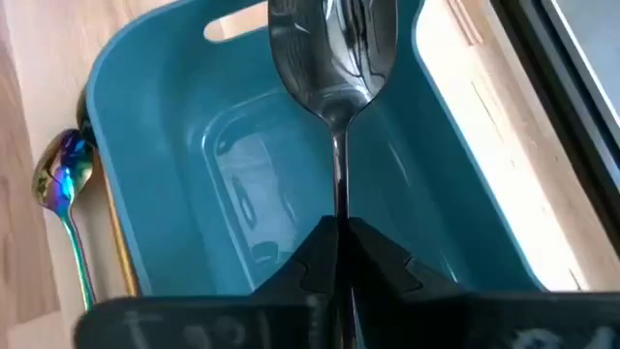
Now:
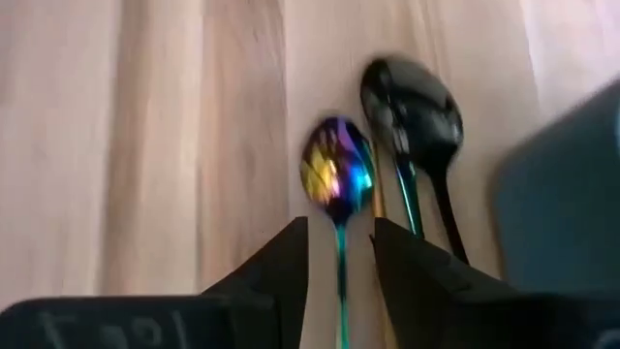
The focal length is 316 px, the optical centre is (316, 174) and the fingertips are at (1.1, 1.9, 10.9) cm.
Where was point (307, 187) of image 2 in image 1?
[45, 189]
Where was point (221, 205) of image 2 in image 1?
out of view
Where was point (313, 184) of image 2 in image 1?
[48, 188]
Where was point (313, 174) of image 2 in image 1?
[51, 179]
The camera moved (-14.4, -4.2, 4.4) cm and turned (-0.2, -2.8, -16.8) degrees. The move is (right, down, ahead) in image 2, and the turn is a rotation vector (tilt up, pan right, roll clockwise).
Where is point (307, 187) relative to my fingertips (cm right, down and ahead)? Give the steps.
Same point in image 1: (45, 189)
Lens distortion: small
With the camera's turn undone = (45, 189) rotated by (0.2, 2.8, 16.8) degrees = (78, 114)
Parallax in x = 78 - 307 = -229 px
Pixels from centre = 78 - 316 = -238 px
Depth = (focal length * move right - pixels from centre * move ahead) / parallax = (316 * (-14.4) - (-238) * 4.4) / (-229) = (-4550.4 - (-1047.2)) / (-229) = -3503.2 / (-229) = 15.3 cm
Right of the camera = (x - centre x) * depth / focal length = (307 - 316) * 15.3 / 316 = -0.4 cm
Down from the camera = (y - centre y) * depth / focal length = (187 - 174) * 15.3 / 316 = 0.6 cm
From the fingertips = (right, down, depth) - fingertips = (-0.4, 0.6, 15.3) - (1.1, 1.9, 10.9) = (-1.5, -1.3, 4.4) cm
Would the fingertips close on that exact spot? no
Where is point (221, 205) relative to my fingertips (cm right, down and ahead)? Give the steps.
Same point in image 1: out of view, so can't triangulate
Estimated depth ≈ 14.8 cm
Right of the camera = (x - centre x) * depth / focal length = (221 - 316) * 14.8 / 316 = -4.4 cm
Down from the camera = (y - centre y) * depth / focal length = (205 - 174) * 14.8 / 316 = 1.5 cm
From the fingertips = (right, down, depth) - fingertips = (-4.4, 1.5, 14.8) - (1.1, 1.9, 10.9) = (-5.5, -0.4, 3.9) cm
Would the fingertips close on that exact spot? no
